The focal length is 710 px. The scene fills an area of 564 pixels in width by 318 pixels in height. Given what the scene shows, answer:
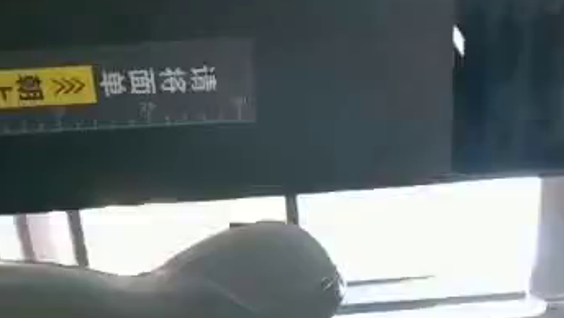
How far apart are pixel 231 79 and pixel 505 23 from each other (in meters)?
0.137

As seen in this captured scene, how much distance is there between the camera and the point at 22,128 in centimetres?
34.3

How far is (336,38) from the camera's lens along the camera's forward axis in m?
0.335

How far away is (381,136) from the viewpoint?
358 millimetres

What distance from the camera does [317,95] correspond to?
1.135ft

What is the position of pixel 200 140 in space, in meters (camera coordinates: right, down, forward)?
(-0.040, -0.010, 0.351)

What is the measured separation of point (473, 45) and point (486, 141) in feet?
0.174

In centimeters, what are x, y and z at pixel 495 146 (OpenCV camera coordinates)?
(11.1, -0.7, 36.6)

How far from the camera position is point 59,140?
0.346m

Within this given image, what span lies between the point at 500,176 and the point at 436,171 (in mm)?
35

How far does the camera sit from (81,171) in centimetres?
35.4

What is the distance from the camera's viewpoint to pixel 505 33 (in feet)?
1.122

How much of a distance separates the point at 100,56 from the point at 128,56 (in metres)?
0.013

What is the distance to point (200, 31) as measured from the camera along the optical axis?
0.328 m

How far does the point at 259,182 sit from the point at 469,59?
122 mm

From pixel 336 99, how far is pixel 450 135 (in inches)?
2.46

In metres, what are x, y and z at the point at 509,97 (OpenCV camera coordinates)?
(0.115, -0.031, 0.356)

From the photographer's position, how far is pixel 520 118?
361mm
